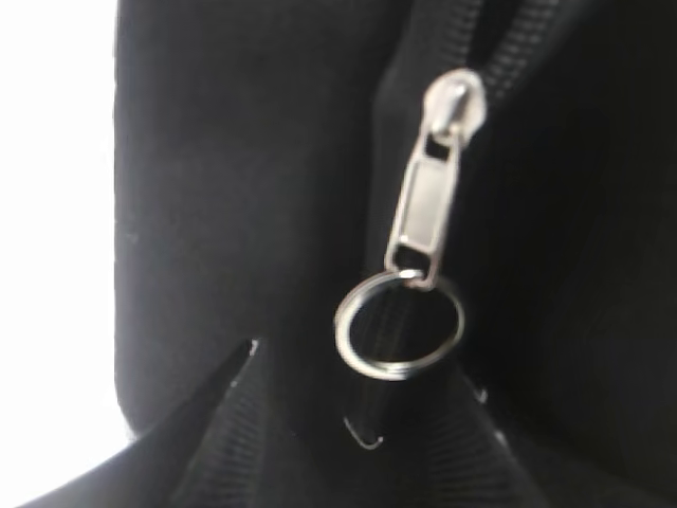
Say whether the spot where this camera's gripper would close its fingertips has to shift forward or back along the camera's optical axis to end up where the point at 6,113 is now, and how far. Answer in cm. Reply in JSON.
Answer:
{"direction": "forward", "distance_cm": 10.9}

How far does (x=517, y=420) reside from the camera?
85 millimetres

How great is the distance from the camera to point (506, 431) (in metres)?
0.081

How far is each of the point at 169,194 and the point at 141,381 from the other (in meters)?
0.057

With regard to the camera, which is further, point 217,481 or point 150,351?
point 150,351

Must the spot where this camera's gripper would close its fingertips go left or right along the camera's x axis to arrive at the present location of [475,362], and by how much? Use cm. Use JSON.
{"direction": "right", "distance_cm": 2.4}

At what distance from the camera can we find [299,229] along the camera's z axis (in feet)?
0.341

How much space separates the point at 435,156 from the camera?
0.260 feet

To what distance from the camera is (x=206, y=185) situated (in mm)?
112

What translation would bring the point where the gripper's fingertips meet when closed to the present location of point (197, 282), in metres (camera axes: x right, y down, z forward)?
(-0.036, -0.022, 0.003)

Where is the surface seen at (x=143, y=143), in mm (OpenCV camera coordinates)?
(-43, -21, 113)

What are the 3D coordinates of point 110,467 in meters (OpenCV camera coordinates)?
(-0.031, 0.030, 0.070)

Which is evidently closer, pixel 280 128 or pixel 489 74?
pixel 489 74

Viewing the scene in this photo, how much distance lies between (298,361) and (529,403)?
0.048 m

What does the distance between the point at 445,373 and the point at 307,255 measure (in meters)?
0.036

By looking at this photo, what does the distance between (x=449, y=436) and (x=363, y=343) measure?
0.089 ft

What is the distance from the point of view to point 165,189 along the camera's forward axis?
116mm

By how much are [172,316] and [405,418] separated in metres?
0.062

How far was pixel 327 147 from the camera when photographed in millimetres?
102

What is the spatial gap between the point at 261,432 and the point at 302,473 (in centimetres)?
2.0

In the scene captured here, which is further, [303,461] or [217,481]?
[303,461]

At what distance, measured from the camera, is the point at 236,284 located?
11.5 cm

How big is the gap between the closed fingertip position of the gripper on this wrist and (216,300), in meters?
0.037

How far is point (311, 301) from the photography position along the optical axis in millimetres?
109

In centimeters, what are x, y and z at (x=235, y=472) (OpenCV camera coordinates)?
(-1.8, 3.9, 8.8)
